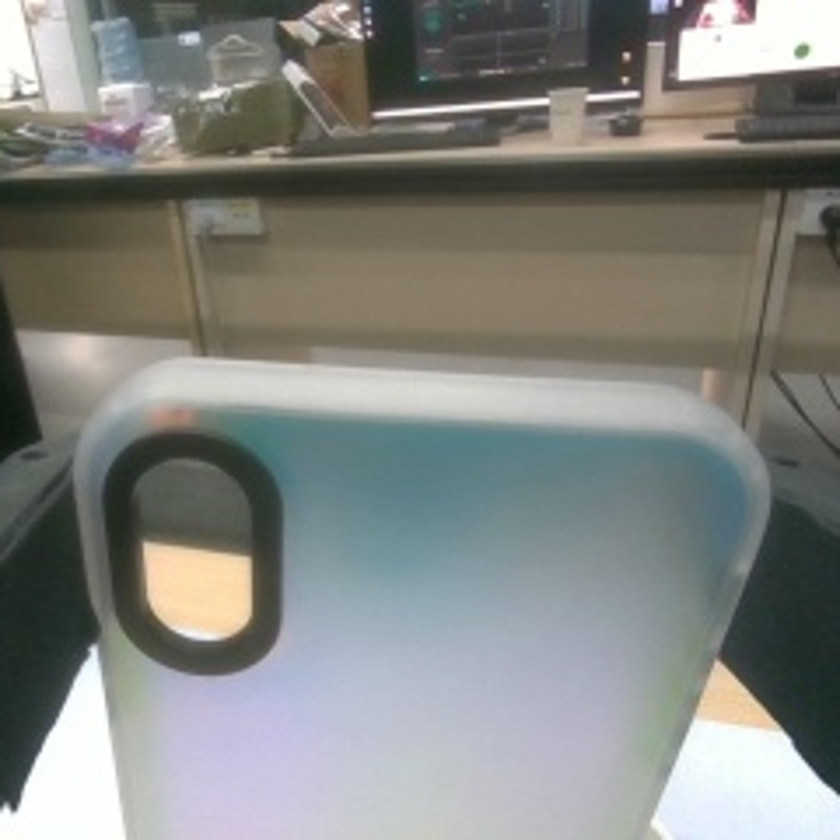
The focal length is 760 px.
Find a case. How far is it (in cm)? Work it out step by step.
Pixel: (509, 523)
Endpoints: (96, 600), (736, 600)
Apparent span = 736 − 96 = 640 px
True span ≈ 6.8 cm
Depth = focal length × true span ÷ apparent span = 760 × 6.8 ÷ 640 = 8.1 cm
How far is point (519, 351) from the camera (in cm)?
165.9
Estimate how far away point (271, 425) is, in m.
0.073
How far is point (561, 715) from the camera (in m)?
0.086
